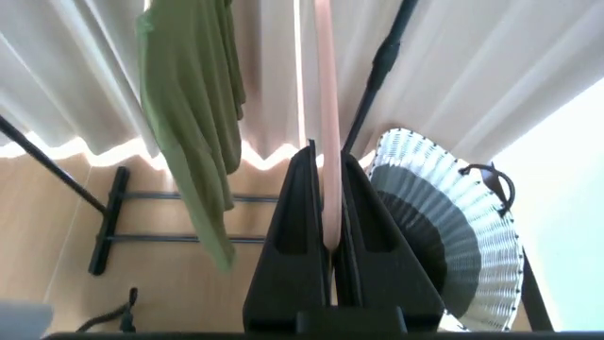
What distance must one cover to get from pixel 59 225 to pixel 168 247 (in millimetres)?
365

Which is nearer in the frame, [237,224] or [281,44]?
[281,44]

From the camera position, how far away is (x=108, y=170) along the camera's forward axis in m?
1.095

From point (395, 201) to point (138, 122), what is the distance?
89.8 cm

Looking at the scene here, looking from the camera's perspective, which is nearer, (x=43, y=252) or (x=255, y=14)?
(x=255, y=14)

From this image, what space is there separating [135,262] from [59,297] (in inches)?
8.92

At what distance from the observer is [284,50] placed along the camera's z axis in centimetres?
79.2

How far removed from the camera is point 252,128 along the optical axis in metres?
1.110

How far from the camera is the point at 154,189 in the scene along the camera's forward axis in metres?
1.099

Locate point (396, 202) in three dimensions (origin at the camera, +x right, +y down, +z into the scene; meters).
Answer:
(0.342, 0.110, 1.062)

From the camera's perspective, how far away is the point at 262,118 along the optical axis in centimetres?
106.1

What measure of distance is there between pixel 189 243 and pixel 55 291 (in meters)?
0.409

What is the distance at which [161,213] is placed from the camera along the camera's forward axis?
1.070 meters

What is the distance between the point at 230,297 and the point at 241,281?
2.20 inches

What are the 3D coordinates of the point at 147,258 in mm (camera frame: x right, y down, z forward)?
(-497, 288, 1007)

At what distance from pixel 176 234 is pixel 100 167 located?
1.227ft

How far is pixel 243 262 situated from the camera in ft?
3.441

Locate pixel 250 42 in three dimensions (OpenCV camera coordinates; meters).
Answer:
(-0.119, -0.318, 0.759)

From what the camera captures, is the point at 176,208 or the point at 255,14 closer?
the point at 255,14

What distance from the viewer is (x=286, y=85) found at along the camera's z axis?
3.014ft

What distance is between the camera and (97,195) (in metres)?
1.059
